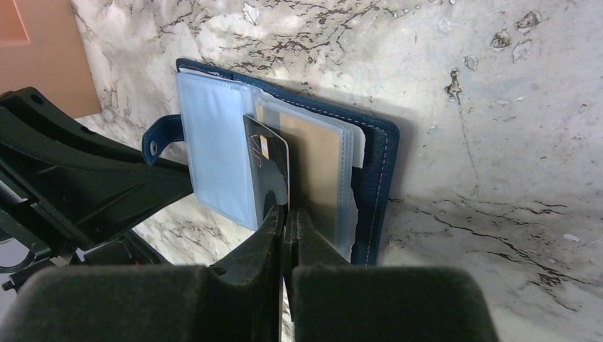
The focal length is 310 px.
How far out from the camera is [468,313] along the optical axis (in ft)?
0.10

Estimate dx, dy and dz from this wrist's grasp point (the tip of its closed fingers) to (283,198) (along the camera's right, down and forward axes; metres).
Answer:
(-0.003, -0.006, 0.004)

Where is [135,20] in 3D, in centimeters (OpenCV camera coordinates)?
(-12.3, -11.1, 22.2)

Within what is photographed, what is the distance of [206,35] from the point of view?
0.17 meters

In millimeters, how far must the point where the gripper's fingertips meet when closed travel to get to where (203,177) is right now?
89

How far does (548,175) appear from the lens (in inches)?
3.57

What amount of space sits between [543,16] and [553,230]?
63mm

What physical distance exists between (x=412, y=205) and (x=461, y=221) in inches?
0.75

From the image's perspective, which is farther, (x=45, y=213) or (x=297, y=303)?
(x=45, y=213)

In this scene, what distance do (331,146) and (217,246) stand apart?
189mm

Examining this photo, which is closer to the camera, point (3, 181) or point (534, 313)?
point (534, 313)

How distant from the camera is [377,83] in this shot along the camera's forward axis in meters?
0.12

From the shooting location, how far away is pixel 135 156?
220 mm

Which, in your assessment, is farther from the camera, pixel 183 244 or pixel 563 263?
pixel 183 244

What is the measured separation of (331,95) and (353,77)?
14 millimetres

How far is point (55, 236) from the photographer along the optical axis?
0.20m

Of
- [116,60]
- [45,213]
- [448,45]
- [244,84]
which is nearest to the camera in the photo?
[448,45]

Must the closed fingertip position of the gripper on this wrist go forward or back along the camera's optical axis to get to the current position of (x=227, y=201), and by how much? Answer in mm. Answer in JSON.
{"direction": "forward", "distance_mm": 54}

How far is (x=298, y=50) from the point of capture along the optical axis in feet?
0.44

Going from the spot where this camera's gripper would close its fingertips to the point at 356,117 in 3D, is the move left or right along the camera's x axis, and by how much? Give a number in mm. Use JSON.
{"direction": "right", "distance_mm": 28}

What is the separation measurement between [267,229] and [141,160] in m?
0.16

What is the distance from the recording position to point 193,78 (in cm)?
17.7

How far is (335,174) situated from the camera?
0.13 meters

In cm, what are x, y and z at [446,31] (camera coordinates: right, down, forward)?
(4.4, -4.4, 9.5)

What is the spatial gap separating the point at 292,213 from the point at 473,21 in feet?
0.30

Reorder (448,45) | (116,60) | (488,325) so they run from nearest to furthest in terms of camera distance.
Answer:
(488,325)
(448,45)
(116,60)

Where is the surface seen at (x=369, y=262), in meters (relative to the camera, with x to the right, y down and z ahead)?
(0.030, 0.041, 0.143)
